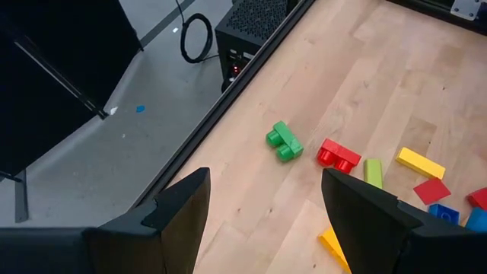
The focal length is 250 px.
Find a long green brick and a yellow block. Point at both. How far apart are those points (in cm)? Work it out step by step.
Long green brick: pixel (281, 138), depth ≈ 42.0 cm
Yellow block: pixel (416, 162), depth ≈ 41.3 cm
Offset across the image ≈ 23.1 cm
Depth offset = 42.0 − 41.3 = 0.7 cm
Straight-line distance = √(offset across the image² + depth offset²) = √(23.1² + 0.7²) = 23.1 cm
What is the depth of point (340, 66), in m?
0.514
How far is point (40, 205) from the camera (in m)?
1.231
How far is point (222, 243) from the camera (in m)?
0.381
